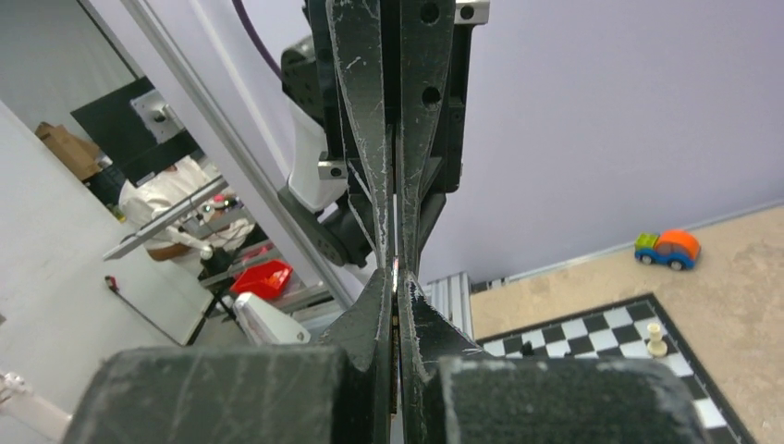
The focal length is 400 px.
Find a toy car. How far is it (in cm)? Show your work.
Location: (670, 249)
Edges: (664, 264), (671, 230)
Size in pixels = √((671 − 664)² + (264 − 230)²) = 35 px
Actual size ≈ 6.1 cm
Distance = focal length × actual size ÷ size in pixels = 400 × 6.1 ÷ 35 = 69.7 cm
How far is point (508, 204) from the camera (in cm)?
85.2
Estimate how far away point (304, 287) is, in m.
1.294
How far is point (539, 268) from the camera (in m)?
0.917
